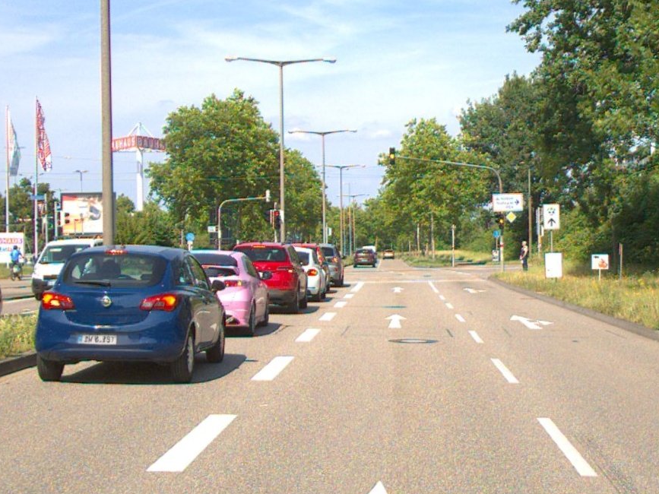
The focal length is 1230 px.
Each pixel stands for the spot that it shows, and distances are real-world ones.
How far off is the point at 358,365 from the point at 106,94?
10.2 meters

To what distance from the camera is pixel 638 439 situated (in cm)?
992

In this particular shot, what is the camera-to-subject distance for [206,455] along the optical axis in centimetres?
907

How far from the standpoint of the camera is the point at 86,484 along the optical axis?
8.08m

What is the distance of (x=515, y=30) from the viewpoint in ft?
147

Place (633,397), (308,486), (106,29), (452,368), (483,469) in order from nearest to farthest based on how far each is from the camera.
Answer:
(308,486)
(483,469)
(633,397)
(452,368)
(106,29)

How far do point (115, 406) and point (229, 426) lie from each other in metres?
1.69

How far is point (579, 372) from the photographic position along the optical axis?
15.1 m

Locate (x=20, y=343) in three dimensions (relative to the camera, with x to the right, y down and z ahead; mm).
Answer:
(-3887, 1157, 15881)

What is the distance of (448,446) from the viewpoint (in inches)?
376

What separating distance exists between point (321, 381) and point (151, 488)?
631cm

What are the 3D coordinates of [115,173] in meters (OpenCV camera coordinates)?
(-4.11, -1.35, 24.09)

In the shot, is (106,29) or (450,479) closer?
(450,479)

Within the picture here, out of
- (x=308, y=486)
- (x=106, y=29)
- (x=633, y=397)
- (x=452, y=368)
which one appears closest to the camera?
(x=308, y=486)

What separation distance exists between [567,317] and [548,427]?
17.3 metres

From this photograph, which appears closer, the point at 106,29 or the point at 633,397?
the point at 633,397

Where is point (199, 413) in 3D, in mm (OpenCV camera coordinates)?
(-1179, 1454, 11343)

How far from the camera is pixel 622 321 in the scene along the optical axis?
24.1 m

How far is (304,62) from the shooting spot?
59.9m

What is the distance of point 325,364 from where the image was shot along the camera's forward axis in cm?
1622

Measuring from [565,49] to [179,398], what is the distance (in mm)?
32992

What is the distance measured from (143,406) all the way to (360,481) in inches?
166

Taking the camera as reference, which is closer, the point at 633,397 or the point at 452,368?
the point at 633,397
